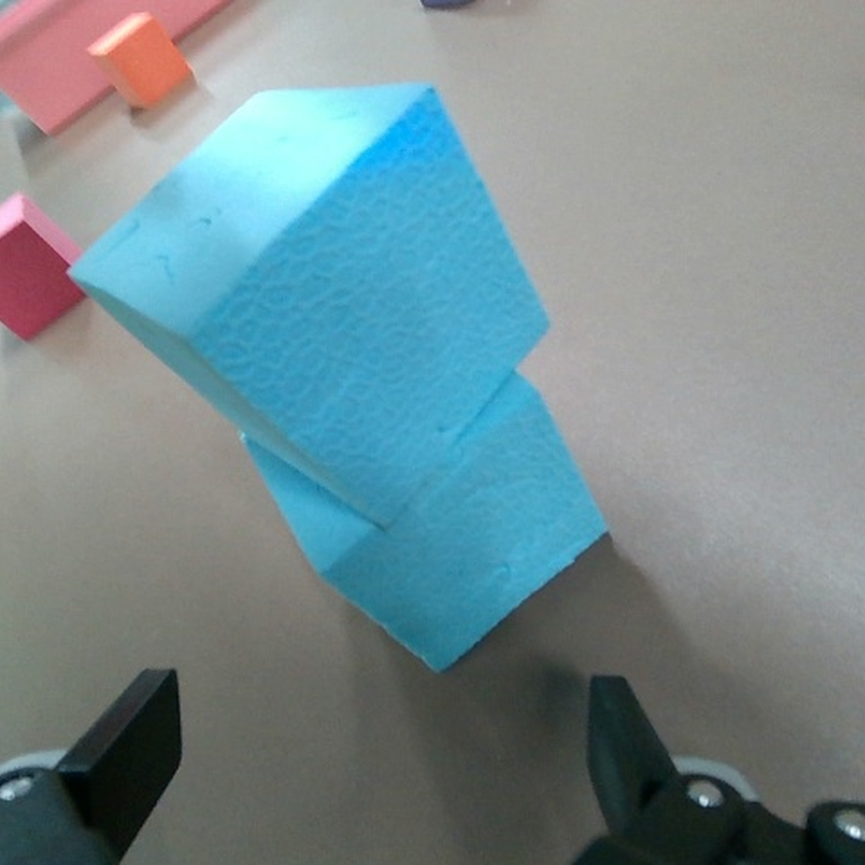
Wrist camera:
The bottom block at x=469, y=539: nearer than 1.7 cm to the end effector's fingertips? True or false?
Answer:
false
